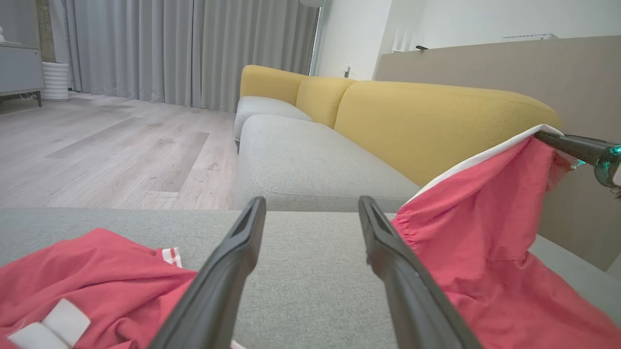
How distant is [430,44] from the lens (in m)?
1.581

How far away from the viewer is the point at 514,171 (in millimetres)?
297

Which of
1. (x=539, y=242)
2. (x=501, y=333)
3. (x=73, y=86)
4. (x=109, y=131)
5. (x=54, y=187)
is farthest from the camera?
(x=73, y=86)

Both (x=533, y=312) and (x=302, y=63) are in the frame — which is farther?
(x=302, y=63)

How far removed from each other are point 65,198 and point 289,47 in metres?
3.044

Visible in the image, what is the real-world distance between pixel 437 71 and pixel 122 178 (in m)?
1.643

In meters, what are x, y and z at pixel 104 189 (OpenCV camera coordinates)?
(-0.884, 0.019, 0.990)

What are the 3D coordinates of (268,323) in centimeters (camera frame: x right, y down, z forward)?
(-3.6, 11.7, 20.0)

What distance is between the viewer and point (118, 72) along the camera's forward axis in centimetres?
273.1

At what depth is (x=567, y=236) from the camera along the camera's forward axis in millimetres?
677

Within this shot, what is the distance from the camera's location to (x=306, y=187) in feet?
1.914

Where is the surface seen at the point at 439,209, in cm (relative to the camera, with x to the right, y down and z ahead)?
(15.1, 2.8, 27.6)

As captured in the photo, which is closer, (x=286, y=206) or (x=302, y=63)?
(x=286, y=206)

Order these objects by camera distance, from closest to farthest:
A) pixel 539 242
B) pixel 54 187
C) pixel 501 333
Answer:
pixel 501 333
pixel 539 242
pixel 54 187

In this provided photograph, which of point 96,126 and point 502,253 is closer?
point 502,253

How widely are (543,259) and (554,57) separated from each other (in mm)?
750

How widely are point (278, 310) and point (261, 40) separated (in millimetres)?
3508

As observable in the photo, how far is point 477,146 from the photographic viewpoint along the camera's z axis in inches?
25.62

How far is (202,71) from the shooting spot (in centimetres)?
299.5

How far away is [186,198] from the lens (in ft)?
3.433

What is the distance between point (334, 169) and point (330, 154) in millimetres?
121

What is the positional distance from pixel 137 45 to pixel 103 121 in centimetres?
146.1

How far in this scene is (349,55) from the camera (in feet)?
7.065
